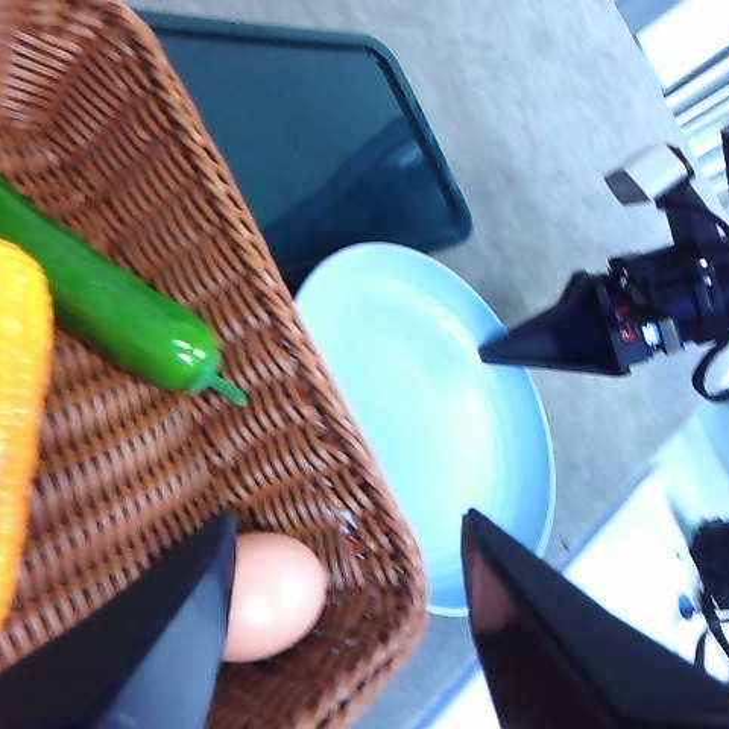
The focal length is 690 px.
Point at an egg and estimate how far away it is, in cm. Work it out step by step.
Position in the image: (280, 576)
Edge pixels: (271, 655), (285, 536)
Apparent span = sqrt((285 - 271)**2 + (655 - 536)**2) = 120 px
Real span ~ 4.2 cm
Distance = focal length * real span / apparent span = 690 * 4.2 / 120 = 24.1 cm
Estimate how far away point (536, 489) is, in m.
0.413
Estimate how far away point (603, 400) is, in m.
0.537
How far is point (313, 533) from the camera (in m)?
0.288
